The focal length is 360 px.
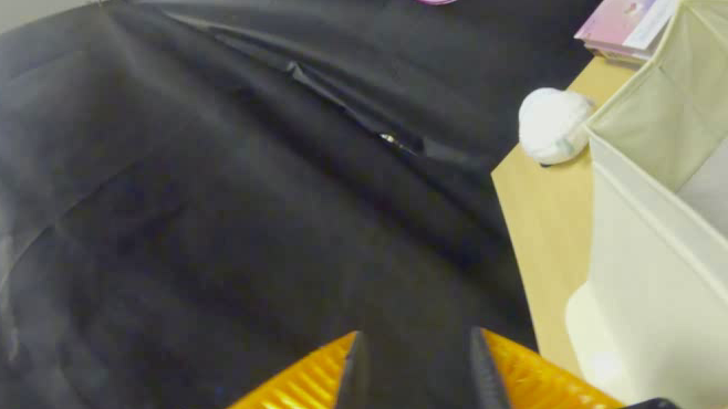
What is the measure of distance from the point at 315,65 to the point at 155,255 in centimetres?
66.1

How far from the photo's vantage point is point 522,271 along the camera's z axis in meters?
0.539

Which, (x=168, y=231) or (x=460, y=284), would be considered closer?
(x=168, y=231)

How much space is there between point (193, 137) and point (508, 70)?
0.741 m

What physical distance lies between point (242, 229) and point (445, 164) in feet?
2.052

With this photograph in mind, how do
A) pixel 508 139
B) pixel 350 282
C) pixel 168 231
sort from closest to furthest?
pixel 168 231
pixel 350 282
pixel 508 139

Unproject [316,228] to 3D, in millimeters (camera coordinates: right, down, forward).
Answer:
(-83, 47, 628)

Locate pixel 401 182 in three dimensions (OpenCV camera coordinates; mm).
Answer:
(86, -58, 846)

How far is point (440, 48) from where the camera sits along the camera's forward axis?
0.797 metres

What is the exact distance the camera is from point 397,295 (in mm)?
621

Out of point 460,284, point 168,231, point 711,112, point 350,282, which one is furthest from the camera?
point 460,284

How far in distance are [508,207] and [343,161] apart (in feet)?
1.241

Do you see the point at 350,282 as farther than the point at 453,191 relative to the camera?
No

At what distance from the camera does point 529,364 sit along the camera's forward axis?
0.106 meters

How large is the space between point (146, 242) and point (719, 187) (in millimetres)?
726

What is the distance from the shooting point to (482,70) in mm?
815

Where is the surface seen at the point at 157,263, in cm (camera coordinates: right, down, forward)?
(-30.7, 9.9, 46.8)

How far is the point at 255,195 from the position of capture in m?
0.608

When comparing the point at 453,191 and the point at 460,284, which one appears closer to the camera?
the point at 460,284

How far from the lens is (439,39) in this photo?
0.784 metres

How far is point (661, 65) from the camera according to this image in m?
0.218

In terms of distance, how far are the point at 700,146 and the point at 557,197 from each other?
30.9 cm

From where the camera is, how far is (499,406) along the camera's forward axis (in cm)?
8.3
